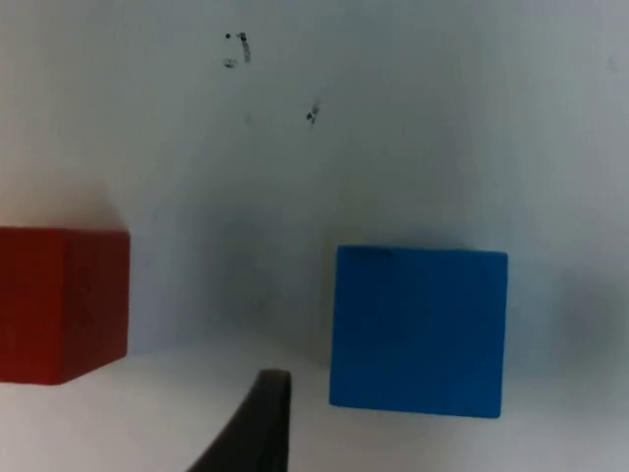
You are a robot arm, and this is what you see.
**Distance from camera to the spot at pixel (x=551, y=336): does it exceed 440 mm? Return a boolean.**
false

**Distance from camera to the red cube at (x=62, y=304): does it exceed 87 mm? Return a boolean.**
true

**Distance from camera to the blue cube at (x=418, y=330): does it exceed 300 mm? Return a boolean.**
false

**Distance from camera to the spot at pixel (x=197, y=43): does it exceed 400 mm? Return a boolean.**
false

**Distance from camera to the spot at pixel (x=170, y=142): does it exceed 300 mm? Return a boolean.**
false

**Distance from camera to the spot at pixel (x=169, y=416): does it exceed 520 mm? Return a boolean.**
false

